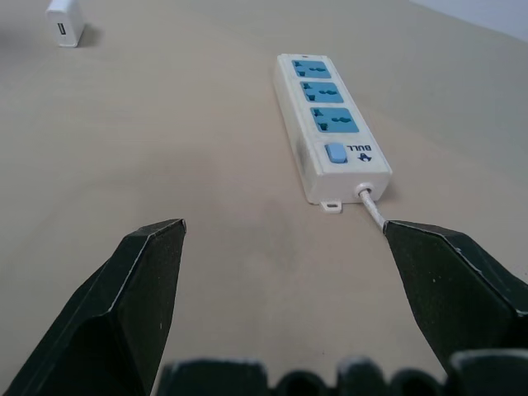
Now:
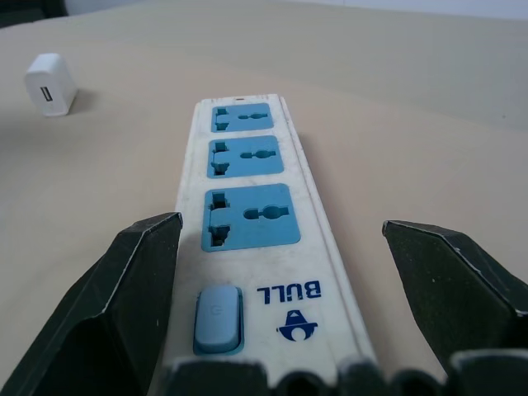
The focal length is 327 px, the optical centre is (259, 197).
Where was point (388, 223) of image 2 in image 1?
on the gripper
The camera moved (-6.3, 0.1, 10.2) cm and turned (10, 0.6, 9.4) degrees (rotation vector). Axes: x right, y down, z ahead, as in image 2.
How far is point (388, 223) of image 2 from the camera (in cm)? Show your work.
Same point in image 1: it moves with the camera, so can't triangulate
Depth by eye ~ 9.9 cm
